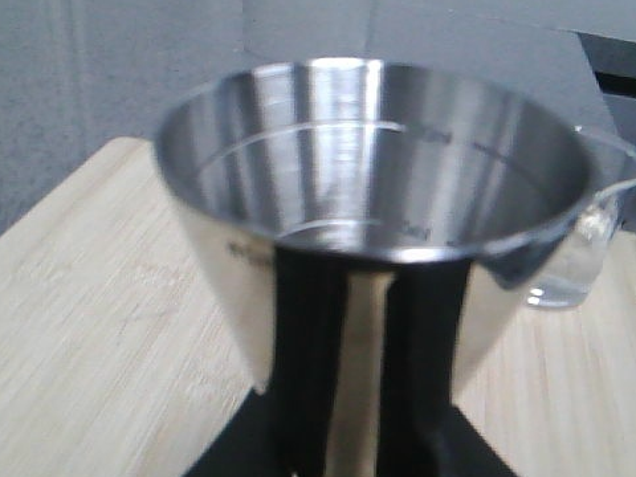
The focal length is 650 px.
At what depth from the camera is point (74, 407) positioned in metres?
0.202

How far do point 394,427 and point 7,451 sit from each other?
0.500 feet

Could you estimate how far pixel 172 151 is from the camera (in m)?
0.075

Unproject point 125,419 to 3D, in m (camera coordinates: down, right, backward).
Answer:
(0.054, -0.057, -0.200)

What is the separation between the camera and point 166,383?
8.35 inches

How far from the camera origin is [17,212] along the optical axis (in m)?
0.316

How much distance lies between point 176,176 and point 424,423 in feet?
0.130

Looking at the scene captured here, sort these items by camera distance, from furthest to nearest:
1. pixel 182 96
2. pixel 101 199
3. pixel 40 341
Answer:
pixel 182 96, pixel 101 199, pixel 40 341

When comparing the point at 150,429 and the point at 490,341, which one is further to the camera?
the point at 150,429

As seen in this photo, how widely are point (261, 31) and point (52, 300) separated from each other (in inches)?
16.35

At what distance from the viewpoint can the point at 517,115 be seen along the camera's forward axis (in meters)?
0.085

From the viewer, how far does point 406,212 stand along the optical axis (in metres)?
0.100

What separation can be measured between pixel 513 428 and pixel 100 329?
142 millimetres

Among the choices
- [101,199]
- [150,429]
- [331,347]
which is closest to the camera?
[331,347]

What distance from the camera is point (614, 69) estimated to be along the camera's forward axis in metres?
0.727

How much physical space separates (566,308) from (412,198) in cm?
19.1

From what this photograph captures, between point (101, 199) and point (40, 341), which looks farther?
point (101, 199)

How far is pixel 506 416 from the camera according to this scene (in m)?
0.214

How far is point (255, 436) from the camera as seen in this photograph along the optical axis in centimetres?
8.4

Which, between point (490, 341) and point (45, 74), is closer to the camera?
point (490, 341)

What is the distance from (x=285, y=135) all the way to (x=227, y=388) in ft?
0.450

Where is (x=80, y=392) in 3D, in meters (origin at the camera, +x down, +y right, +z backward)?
(0.047, -0.073, -0.206)

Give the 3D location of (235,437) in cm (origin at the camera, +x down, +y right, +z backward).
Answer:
(2.5, -1.0, -8.4)
